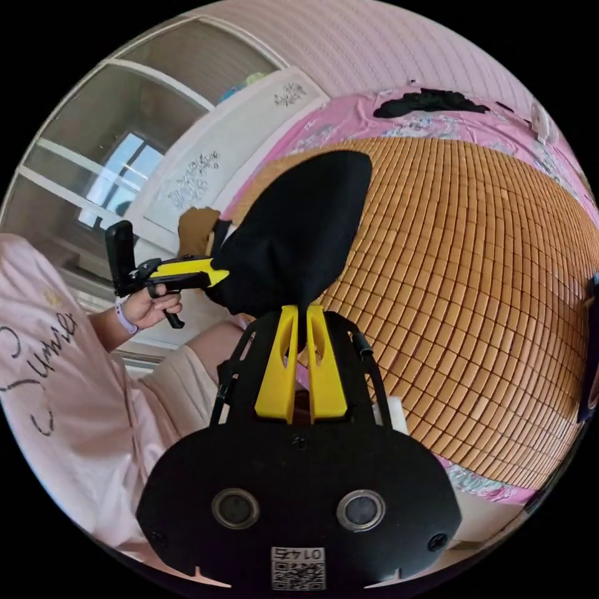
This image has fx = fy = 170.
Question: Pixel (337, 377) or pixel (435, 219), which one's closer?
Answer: pixel (337, 377)

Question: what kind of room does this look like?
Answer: it looks like a bedroom, with a bed beside a white headboard or panel.

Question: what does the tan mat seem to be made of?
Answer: it seems to be made of small bamboo or wooden tiles.

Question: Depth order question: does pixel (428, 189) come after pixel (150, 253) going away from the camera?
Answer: nope

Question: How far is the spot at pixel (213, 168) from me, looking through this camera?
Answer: 32.6 inches

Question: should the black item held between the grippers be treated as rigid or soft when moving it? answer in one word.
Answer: soft

